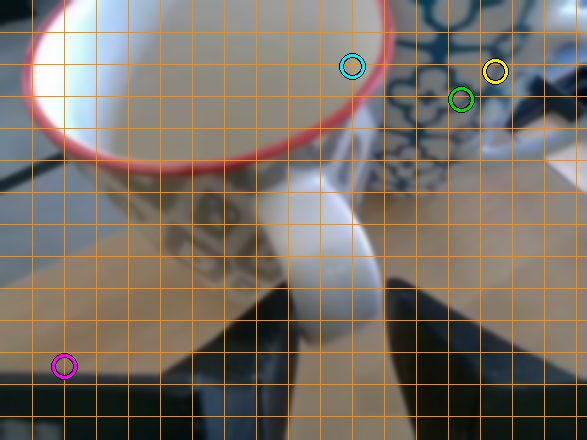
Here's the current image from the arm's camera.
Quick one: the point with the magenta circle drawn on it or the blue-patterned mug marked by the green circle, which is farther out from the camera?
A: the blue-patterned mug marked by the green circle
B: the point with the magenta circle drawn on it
B
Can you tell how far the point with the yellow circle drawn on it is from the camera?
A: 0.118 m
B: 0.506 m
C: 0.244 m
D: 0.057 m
A
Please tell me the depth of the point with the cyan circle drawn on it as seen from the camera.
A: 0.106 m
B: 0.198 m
A
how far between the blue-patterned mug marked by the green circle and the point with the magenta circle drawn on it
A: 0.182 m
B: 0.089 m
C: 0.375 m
A
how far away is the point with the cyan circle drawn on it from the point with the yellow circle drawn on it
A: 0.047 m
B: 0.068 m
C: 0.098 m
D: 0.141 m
A
